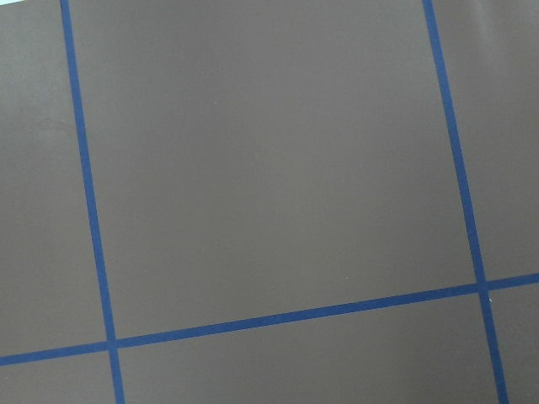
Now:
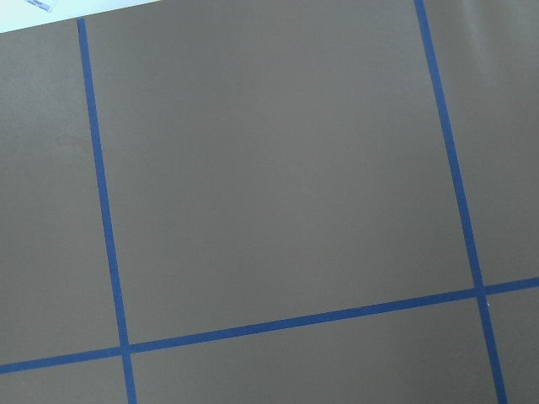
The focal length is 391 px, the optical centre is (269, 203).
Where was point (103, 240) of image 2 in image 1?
[88, 230]
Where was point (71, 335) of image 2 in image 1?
[55, 329]
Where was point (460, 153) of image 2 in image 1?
[464, 142]
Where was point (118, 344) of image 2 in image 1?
[104, 339]
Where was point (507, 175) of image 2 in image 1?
[513, 165]
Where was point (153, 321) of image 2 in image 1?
[141, 316]
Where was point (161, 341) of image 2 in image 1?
[149, 336]
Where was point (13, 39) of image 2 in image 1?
out of view
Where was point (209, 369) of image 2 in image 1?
[199, 365]
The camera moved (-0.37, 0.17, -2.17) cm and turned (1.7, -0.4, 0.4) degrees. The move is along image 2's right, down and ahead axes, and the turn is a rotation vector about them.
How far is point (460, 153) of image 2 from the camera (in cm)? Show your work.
Match in image 1: (464, 142)
Lens distortion: small
Without the rotation = (464, 142) rotated by (-1.7, 0.4, -0.4) degrees = (466, 152)
Parallax in x = 466 − 460 = 6 px, too small to triangulate
Depth by eye ≈ 44.2 cm
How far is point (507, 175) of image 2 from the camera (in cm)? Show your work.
Match in image 1: (513, 165)
Lens distortion: small
Without the rotation = (513, 165) rotated by (-1.7, 0.4, -0.4) degrees = (516, 175)
Parallax in x = 516 − 507 = 9 px, too small to triangulate
Depth by eye ≈ 43.7 cm
